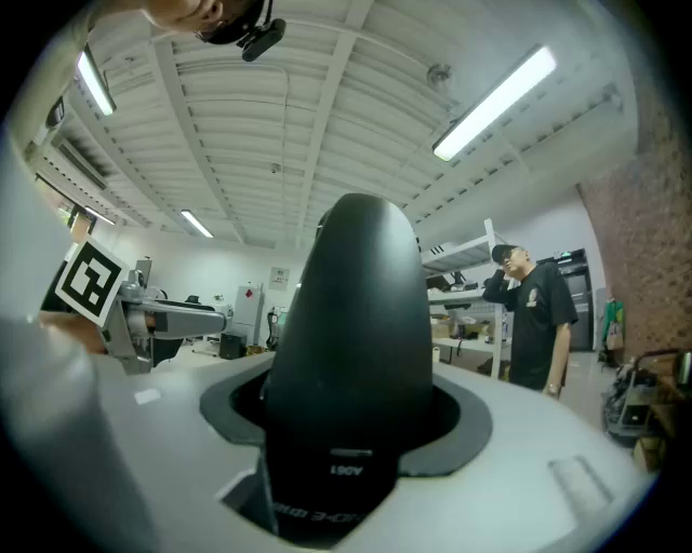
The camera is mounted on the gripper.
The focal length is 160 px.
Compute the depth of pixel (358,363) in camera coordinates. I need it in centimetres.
Maybe 7.1 cm.
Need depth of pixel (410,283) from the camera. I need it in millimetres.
About 97 mm.
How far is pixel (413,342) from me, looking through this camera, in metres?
Maybe 0.082 m.
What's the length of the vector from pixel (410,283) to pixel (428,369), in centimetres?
About 5.2 cm.
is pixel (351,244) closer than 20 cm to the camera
Yes
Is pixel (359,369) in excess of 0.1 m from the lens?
No
